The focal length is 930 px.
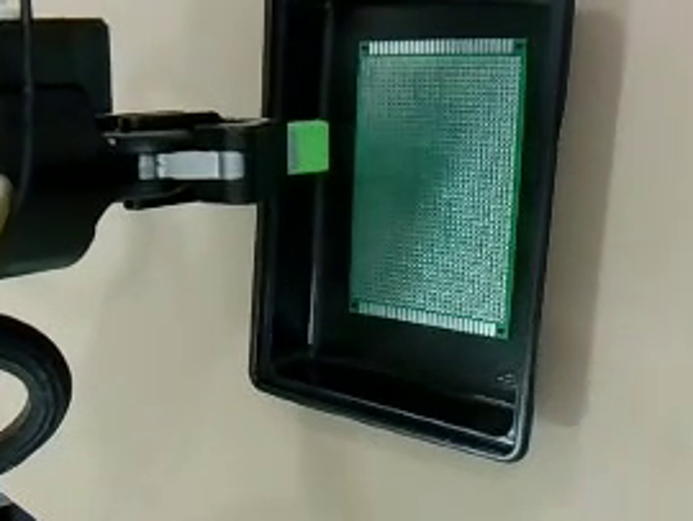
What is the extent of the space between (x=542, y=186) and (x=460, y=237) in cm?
6.2

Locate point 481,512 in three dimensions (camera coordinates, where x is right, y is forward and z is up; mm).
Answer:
(58, 380, -107)

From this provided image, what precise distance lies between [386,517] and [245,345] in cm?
11.8

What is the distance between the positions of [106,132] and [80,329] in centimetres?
30.1

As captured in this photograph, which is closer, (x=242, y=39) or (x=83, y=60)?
(x=83, y=60)

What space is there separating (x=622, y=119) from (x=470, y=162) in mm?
68

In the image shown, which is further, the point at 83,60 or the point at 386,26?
the point at 386,26

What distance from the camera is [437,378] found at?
1.271ft

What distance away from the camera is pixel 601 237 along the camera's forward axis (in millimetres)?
335

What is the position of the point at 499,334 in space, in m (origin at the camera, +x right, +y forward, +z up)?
(0.061, 0.365, -0.029)

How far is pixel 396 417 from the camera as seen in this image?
37.3 centimetres

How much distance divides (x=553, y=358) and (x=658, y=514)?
2.89 inches

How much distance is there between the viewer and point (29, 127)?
0.267 m

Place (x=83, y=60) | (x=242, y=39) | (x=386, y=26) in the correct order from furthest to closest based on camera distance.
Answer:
(x=242, y=39)
(x=386, y=26)
(x=83, y=60)

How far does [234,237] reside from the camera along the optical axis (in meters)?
0.472

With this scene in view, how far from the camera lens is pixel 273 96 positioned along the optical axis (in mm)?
390

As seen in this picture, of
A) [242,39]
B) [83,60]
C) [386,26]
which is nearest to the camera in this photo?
[83,60]

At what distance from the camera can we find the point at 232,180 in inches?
12.38

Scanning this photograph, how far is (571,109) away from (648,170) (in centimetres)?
3.9

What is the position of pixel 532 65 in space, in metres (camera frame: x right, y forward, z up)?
(0.071, 0.345, 0.076)

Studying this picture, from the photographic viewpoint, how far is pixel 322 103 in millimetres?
408

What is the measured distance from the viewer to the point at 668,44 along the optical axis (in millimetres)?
310
